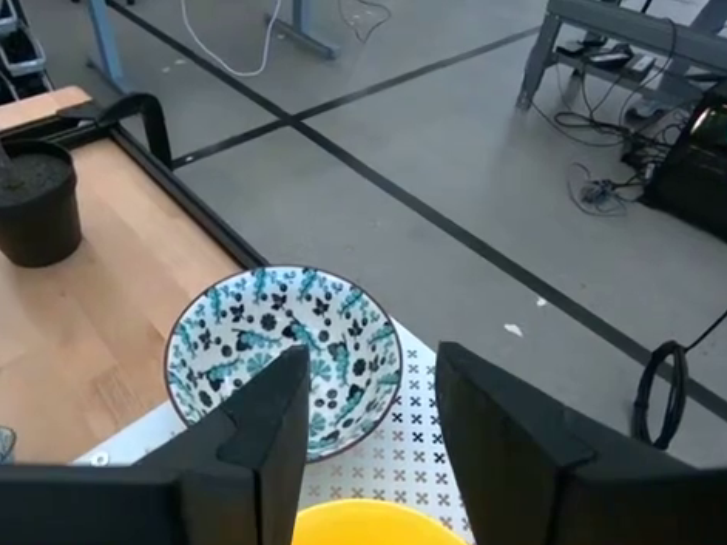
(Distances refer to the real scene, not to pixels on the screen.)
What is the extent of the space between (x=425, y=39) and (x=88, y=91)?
2015 mm

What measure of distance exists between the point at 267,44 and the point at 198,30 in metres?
0.483

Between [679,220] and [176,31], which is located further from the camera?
[176,31]

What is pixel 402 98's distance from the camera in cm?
262.2

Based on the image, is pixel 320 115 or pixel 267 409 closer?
pixel 267 409

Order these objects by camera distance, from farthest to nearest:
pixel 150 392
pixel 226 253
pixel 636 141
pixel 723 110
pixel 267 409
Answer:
pixel 636 141 > pixel 723 110 > pixel 226 253 > pixel 150 392 > pixel 267 409

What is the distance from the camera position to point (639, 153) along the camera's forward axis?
2330mm

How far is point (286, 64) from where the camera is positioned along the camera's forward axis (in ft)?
9.218

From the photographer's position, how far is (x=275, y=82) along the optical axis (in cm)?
264.0

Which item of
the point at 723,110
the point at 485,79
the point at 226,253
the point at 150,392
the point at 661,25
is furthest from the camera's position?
the point at 485,79

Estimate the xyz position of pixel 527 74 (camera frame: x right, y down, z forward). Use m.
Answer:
(0.805, -0.983, 2.561)

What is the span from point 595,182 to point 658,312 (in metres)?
0.692

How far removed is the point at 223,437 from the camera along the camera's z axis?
6.3 cm

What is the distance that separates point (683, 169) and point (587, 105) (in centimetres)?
81.3

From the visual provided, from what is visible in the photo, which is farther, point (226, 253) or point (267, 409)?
point (226, 253)

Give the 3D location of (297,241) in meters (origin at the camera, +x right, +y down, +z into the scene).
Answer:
(-0.243, -0.111, 1.789)

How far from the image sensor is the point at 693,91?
229.1cm

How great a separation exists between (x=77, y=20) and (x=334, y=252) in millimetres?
2518

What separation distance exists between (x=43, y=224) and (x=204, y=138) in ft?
6.155

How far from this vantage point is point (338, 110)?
2.483m

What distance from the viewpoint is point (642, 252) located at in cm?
192.8

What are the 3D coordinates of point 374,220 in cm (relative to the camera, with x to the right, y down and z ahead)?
(3.6, -20.0, 192.1)

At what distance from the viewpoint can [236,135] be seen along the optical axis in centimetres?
225.4
